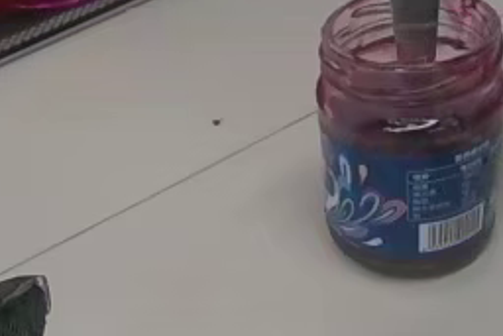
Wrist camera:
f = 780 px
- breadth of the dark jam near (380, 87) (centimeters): 5.3
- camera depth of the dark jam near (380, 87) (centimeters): 21.8
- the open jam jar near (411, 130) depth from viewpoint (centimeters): 22.2
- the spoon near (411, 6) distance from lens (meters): 0.229
